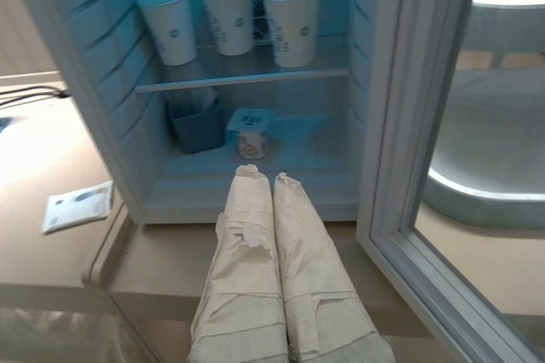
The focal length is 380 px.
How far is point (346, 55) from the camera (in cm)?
48.9
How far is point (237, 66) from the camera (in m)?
0.541
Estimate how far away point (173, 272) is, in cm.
56.0
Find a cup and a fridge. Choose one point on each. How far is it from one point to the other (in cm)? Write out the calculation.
Cup: at (291, 43), depth ≈ 47.8 cm
Fridge: at (356, 103), depth ≈ 46.4 cm
Difference across the image ≈ 11.1 cm
Depth difference = 47.8 - 46.4 = 1.4 cm
Distance = sqrt(difference across the image^2 + depth difference^2) = sqrt(11.1^2 + 1.4^2) = 11.2 cm
